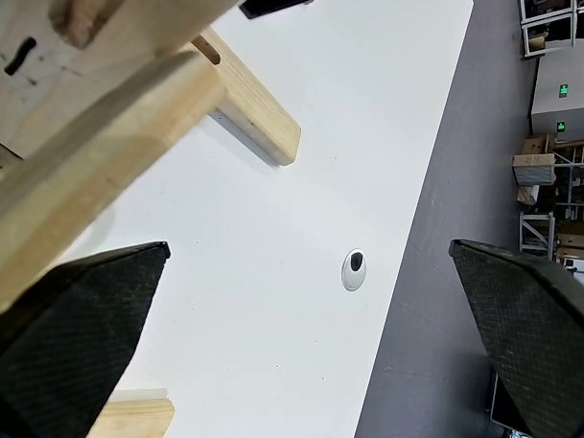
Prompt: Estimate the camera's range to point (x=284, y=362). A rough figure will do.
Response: 31 centimetres

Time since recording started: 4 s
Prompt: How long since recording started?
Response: It has been 4 s since recording started.

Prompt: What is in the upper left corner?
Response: It is a light wooden piece with a dark slot in it.

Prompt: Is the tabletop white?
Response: Yes, it is.

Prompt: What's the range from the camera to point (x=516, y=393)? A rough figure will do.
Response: 6 centimetres

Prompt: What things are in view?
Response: Wooden pieces, white table, black gripper fingers, shelving, boxes, grey floor

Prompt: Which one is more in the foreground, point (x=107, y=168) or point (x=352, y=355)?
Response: point (x=107, y=168)

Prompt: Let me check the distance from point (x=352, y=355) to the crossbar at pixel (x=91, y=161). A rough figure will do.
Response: 41 centimetres

